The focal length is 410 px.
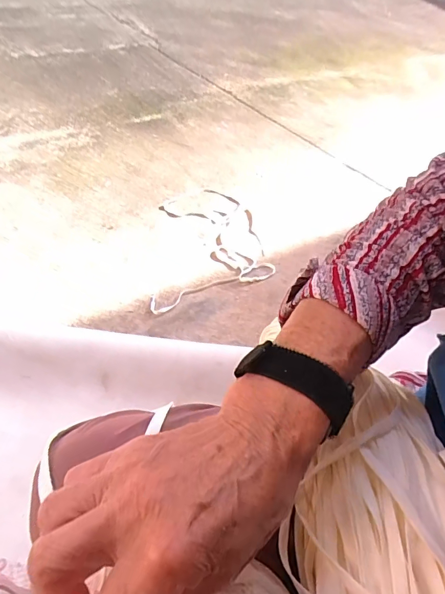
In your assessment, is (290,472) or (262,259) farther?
(262,259)

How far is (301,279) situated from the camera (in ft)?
0.954

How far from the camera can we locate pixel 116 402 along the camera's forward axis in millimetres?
775

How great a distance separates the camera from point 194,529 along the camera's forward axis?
0.532 ft

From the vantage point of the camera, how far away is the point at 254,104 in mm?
2268

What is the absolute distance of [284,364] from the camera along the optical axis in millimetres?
218

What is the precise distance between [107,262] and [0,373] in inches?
17.45

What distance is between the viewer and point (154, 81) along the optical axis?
2.545 m

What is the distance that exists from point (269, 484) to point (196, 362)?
24.05 inches

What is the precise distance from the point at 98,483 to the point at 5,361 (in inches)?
28.22

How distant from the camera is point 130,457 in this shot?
0.625ft

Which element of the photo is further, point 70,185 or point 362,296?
point 70,185

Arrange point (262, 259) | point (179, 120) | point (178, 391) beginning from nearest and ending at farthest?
1. point (178, 391)
2. point (262, 259)
3. point (179, 120)

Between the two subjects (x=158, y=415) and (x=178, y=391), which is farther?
(x=178, y=391)

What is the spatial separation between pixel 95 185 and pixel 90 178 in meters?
0.058

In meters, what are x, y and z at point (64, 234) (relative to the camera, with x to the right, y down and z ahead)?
(-0.473, -0.188, 1.223)

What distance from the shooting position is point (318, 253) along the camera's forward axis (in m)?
1.200

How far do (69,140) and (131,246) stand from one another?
2.884 ft

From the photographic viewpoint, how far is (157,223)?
127.5 cm

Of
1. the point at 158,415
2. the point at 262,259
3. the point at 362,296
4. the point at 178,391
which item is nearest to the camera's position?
the point at 362,296

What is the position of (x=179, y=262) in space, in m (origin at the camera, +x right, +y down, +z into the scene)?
(-0.121, -0.097, 1.141)

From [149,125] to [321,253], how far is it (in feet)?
3.974

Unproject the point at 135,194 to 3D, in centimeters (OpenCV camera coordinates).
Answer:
(-29.8, -35.0, 140.1)
